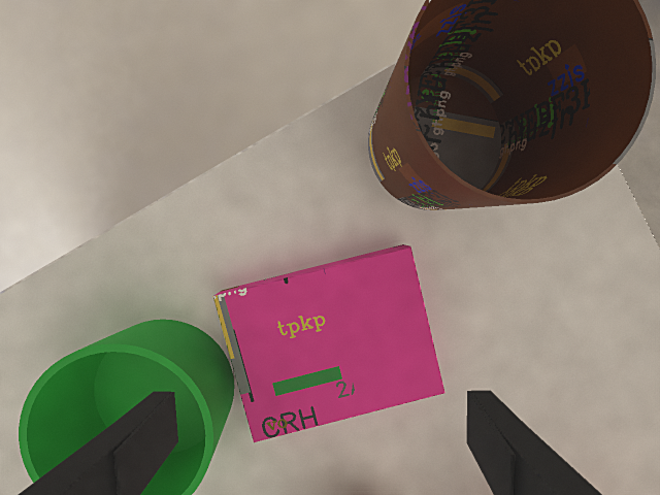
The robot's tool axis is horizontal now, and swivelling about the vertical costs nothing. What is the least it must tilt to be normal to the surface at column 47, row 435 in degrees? 2
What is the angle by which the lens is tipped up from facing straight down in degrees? 4
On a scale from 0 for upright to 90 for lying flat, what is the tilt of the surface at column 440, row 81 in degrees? 90
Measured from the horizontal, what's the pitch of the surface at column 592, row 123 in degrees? 89
